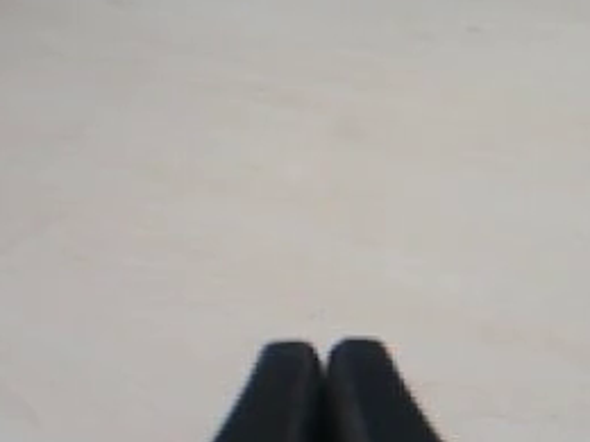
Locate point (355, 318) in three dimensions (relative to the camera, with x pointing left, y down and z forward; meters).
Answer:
(-0.023, 0.037, 0.431)

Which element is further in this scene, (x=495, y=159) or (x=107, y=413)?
(x=495, y=159)

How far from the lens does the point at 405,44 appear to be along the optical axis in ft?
2.060

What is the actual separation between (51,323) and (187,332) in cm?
5.1

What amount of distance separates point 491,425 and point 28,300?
0.180 meters

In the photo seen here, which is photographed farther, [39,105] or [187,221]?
[39,105]

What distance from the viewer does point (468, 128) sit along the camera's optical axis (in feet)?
1.813

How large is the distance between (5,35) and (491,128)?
0.913 feet

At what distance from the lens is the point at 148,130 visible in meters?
0.545

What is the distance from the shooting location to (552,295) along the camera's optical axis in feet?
1.460

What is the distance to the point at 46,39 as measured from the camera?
24.61 inches

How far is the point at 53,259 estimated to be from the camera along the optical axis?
45.6 centimetres

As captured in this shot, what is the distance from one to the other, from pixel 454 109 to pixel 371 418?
0.480 metres

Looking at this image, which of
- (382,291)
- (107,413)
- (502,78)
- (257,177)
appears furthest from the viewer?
(502,78)

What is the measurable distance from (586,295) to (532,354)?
45mm

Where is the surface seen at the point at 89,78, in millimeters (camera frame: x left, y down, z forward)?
(109, -76, 588)

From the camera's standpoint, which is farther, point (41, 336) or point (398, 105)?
point (398, 105)

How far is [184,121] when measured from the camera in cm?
55.2

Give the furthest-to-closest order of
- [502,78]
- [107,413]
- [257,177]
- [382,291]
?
[502,78] > [257,177] > [382,291] > [107,413]

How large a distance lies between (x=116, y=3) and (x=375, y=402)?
1.951 ft

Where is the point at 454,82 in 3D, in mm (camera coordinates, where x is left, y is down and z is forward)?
(-85, -74, 590)

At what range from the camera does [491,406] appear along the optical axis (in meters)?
0.394

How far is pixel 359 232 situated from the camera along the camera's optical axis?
18.79 inches
